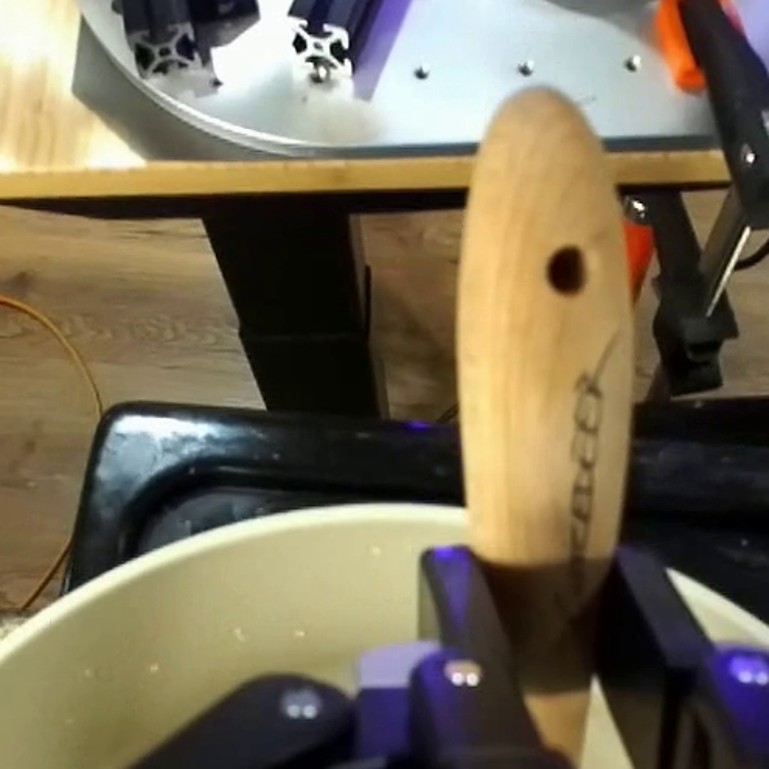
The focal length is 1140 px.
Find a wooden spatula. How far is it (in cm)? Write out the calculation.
Location: (541, 292)
Edge pixels: (462, 425), (629, 425)
Apparent size = 629 - 462 = 167 px
True size ≈ 2.3 cm
Distance = focal length × true size / apparent size = 1140 × 2.3 / 167 = 15.7 cm
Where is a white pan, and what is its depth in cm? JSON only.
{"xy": [285, 592], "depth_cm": 25.9}
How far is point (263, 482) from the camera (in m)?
0.373
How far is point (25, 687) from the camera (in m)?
0.247
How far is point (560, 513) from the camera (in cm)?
16.0
